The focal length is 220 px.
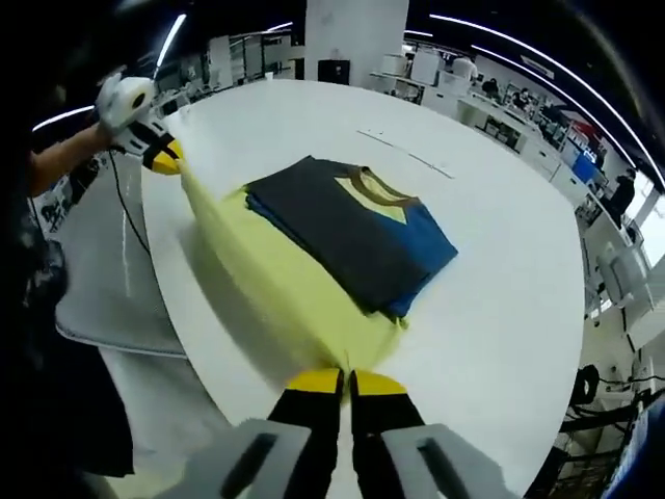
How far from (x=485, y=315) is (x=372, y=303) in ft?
0.528

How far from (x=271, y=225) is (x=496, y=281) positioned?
0.349 meters

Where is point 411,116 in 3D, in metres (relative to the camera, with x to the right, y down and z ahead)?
(0.259, -0.559, 0.651)

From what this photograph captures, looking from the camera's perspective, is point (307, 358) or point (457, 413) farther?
point (457, 413)

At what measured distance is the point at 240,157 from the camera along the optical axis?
0.428 meters

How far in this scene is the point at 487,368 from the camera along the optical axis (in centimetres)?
20.6

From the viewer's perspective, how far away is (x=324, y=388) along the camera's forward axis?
91 mm

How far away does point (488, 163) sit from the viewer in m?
0.500

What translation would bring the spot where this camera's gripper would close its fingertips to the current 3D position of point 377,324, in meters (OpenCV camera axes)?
(0.027, 0.009, 0.107)

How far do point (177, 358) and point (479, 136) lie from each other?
3.559 feet

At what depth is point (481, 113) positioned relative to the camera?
275.1 cm

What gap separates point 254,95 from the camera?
867mm

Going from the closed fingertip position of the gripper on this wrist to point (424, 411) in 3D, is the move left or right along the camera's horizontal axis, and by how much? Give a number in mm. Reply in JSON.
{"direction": "right", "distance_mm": 75}

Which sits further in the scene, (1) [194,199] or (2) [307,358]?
(1) [194,199]

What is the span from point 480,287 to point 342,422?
25.0 cm

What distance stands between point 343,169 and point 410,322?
11.67 inches

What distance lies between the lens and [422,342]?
226 mm

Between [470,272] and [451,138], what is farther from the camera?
[451,138]

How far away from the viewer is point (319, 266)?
270mm

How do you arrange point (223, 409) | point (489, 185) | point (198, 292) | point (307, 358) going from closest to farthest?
point (307, 358) → point (223, 409) → point (198, 292) → point (489, 185)

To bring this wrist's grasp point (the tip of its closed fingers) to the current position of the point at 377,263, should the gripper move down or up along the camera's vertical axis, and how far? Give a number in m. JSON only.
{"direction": "up", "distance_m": 0.059}

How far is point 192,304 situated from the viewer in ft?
0.769

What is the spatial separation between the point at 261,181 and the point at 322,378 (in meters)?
0.355

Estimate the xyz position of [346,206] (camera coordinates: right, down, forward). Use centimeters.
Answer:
(0.6, -9.2, 32.8)

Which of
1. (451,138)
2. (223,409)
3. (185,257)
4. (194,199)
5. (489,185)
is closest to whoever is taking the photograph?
(223,409)

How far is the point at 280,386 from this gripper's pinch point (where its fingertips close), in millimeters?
120

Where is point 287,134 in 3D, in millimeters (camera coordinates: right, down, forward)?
(-147, -352, 496)
